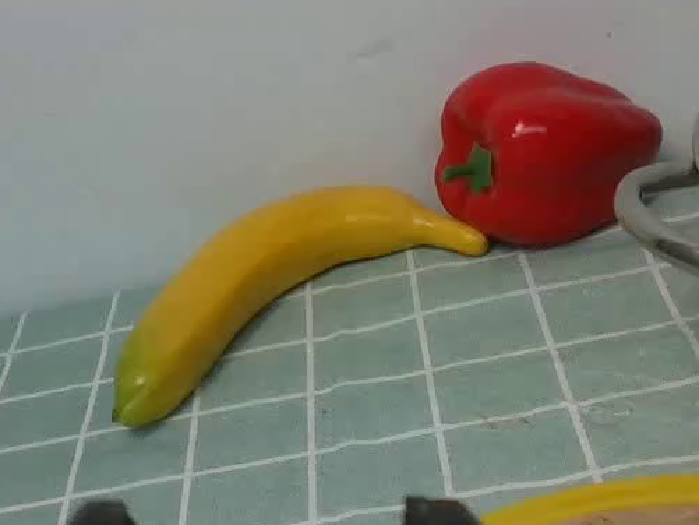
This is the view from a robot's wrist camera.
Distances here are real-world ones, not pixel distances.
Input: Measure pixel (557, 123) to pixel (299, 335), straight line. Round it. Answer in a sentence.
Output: Pixel (299, 335) lies at a distance from pixel (557, 123) of about 14 cm.
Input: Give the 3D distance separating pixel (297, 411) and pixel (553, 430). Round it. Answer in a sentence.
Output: The estimated distance from pixel (553, 430) to pixel (297, 411) is 10 cm.
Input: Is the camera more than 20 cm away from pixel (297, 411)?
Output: yes
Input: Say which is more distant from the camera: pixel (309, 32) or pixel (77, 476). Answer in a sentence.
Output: Between pixel (309, 32) and pixel (77, 476), the one lying at greater depth is pixel (309, 32).
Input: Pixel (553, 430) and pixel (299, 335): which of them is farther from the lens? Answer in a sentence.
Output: Between pixel (553, 430) and pixel (299, 335), the greater distance from the camera belongs to pixel (299, 335).
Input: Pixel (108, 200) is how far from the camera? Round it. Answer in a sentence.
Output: From the viewpoint of this photo, pixel (108, 200) is 59 cm away.
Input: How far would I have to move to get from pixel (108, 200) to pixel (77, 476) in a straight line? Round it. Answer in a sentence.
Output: A string stretched from pixel (108, 200) to pixel (77, 476) would measure 16 cm.
